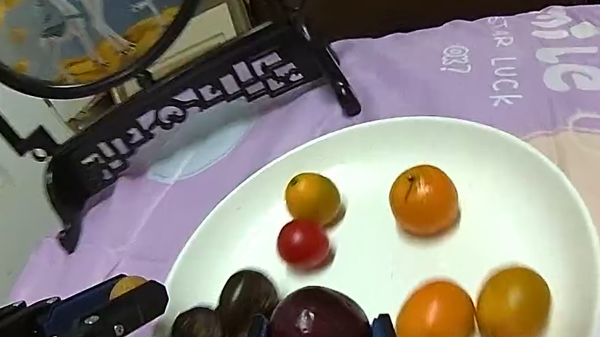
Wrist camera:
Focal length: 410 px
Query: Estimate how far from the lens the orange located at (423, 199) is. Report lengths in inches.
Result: Around 8.8 in.
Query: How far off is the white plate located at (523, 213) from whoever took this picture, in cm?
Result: Around 21.5 cm.
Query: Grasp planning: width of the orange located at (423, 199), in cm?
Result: Around 3.8 cm.
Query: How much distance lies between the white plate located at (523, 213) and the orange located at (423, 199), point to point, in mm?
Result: Around 60 mm.
